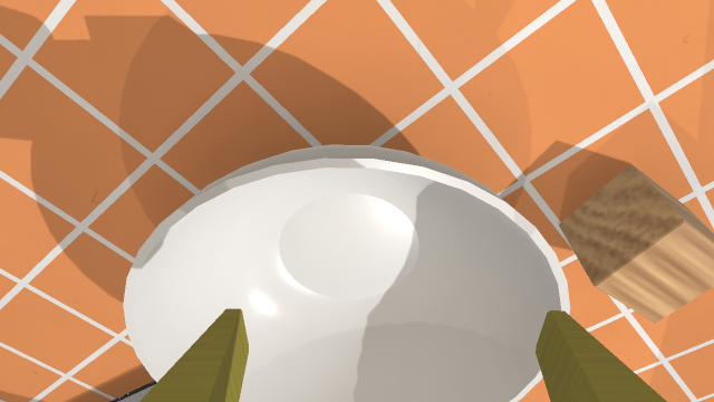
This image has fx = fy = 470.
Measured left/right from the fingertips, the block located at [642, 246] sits 9.4 centimeters right.
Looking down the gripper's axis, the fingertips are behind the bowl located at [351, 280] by 7.9 centimeters.
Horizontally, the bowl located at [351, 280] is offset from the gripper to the left.
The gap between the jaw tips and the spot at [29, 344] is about 23.7 centimeters.
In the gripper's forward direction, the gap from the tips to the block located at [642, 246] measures 4.5 centimeters.
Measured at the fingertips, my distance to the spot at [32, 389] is 27.1 centimeters.
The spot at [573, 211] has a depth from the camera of 20.9 centimeters.
